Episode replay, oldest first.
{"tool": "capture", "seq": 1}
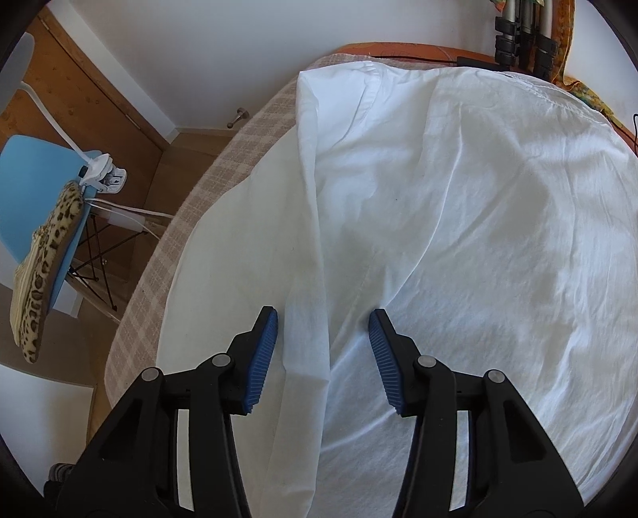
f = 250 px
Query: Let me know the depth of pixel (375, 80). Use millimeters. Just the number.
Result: 169
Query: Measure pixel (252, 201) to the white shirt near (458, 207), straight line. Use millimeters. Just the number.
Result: 135
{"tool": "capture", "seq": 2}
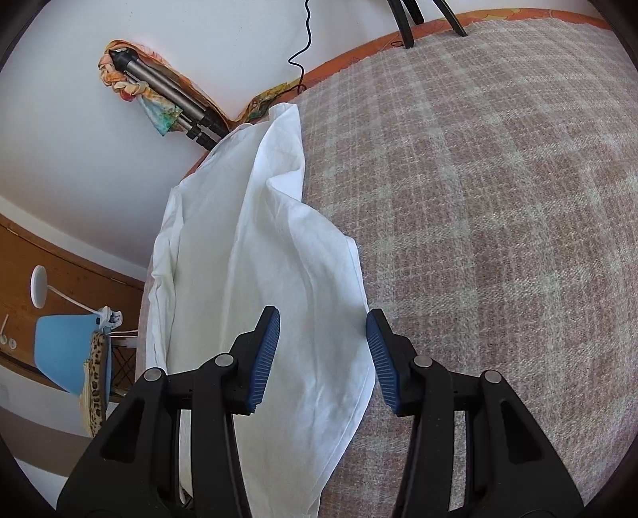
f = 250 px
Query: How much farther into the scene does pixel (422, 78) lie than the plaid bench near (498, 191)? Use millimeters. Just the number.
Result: 62
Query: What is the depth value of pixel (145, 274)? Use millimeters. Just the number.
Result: 1388
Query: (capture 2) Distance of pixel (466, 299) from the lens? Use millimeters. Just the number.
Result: 103
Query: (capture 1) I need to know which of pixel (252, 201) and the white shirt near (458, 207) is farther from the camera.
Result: pixel (252, 201)
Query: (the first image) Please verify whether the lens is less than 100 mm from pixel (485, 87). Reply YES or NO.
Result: NO
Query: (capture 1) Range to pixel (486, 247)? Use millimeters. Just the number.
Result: 106
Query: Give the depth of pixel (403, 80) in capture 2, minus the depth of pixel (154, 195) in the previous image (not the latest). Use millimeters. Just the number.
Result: -751
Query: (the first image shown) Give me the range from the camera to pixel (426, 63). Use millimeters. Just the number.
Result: 204
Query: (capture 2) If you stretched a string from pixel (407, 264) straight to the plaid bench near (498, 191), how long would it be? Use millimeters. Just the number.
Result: 69
